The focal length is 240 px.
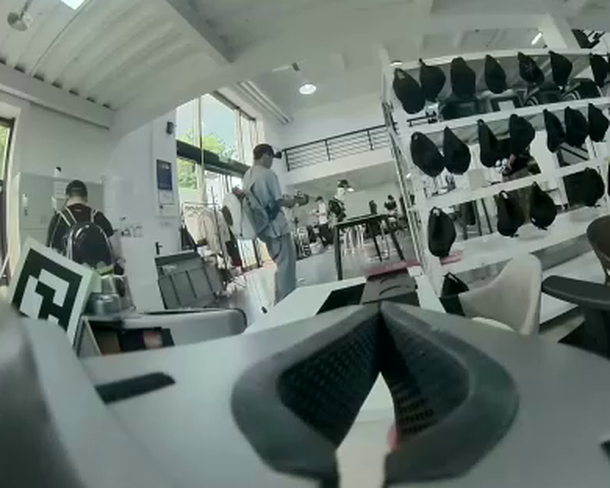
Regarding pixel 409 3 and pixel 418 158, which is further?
pixel 409 3

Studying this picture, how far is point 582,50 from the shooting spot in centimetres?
49.9

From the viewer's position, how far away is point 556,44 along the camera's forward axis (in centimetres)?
85.8

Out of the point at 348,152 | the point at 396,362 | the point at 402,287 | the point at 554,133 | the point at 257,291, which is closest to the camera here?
the point at 396,362

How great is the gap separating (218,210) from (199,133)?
1591 mm

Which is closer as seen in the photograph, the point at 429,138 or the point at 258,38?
the point at 429,138

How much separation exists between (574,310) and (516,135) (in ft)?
4.236

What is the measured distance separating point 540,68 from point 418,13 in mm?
1224

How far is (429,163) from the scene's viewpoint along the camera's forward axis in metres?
0.976

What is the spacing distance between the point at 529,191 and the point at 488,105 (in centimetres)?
63.3

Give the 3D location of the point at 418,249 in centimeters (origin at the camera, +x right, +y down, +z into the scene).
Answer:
(82.8, 6.6, 163.0)

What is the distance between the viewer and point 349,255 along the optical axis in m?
4.297

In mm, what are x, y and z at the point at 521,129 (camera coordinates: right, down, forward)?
(1107, -569, 781)

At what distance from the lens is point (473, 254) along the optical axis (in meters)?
1.104

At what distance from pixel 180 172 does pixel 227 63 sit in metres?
2.465

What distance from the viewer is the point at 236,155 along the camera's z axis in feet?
17.566

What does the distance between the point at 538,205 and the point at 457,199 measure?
1.524ft

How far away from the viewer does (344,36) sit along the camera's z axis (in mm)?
1558

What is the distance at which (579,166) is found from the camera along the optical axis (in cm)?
72.1

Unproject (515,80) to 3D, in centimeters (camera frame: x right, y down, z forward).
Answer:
(132.6, -104.2, 87.8)

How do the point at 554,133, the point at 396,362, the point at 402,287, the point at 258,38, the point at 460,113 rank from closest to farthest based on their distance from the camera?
the point at 396,362 → the point at 402,287 → the point at 554,133 → the point at 460,113 → the point at 258,38

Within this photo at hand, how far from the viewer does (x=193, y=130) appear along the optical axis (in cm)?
414.3
